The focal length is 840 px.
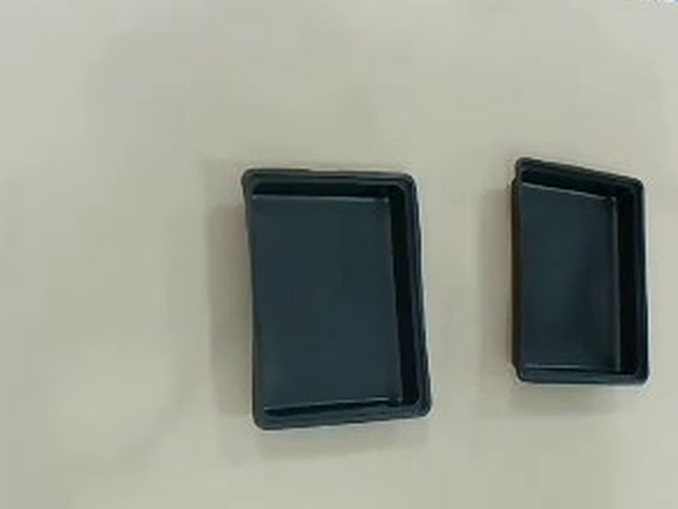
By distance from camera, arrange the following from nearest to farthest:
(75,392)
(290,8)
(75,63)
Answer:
(75,392)
(75,63)
(290,8)

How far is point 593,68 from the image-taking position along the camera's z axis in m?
0.769

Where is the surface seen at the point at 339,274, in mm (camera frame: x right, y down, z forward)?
(0, 15, 651)

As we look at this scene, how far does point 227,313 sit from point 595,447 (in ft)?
1.140

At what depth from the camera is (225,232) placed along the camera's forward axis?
627 mm

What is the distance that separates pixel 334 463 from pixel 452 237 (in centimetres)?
21.1

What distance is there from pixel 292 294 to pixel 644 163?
0.377 metres

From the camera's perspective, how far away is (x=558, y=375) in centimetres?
66.3

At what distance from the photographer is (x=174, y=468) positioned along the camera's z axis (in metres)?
0.587

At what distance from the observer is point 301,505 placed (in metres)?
0.613

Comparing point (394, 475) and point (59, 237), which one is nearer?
point (59, 237)

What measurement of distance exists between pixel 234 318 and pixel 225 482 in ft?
0.402

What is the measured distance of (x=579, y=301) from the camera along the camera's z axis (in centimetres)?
72.0

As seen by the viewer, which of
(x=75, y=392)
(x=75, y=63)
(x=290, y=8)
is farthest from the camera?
(x=290, y=8)

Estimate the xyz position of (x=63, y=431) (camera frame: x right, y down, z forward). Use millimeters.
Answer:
(-199, 121, 566)

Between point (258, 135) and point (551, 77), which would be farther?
point (551, 77)

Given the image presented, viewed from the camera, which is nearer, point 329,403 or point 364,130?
point 329,403

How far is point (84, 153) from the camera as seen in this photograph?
60.2 cm

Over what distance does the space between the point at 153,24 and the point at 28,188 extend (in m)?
0.162

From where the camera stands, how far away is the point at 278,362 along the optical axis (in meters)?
0.624

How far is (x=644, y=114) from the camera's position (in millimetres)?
781

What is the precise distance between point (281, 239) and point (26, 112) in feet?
0.718

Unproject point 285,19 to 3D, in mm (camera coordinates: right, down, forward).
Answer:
(-46, -194, 672)
